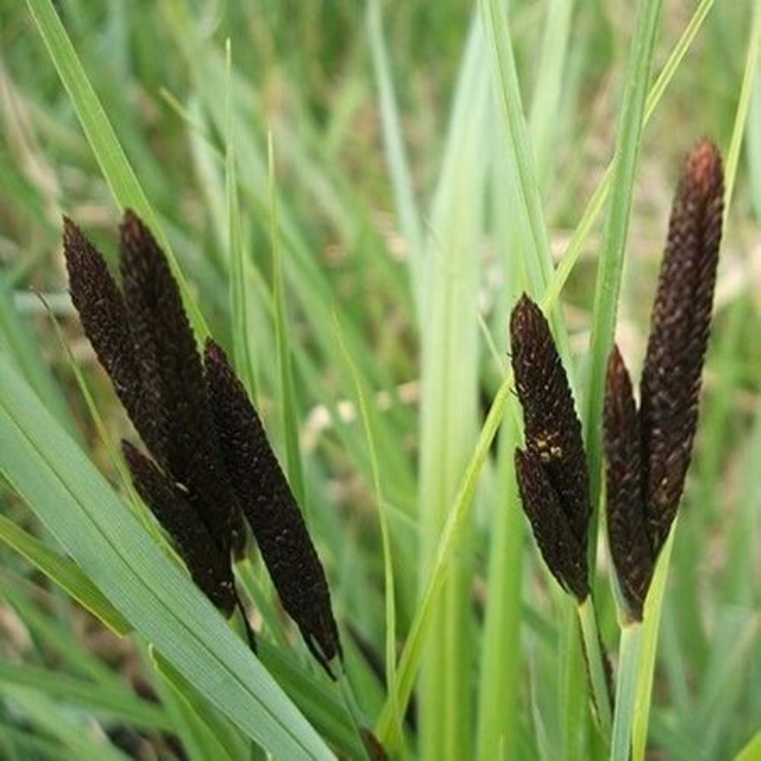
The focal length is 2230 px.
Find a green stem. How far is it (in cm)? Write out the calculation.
Pixel: (596, 665)
Opposite edges: (585, 599), (607, 741)
Size in the image = √((607 - 585)² + (741 - 599)²) = 144 px
Actual size ≈ 1.3 cm
Distance from the camera = focal length × actual size / size in the image = 2230 × 1.3 / 144 = 20.1 cm
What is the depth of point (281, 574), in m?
0.189
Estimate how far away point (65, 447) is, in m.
0.181
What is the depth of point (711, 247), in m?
0.174
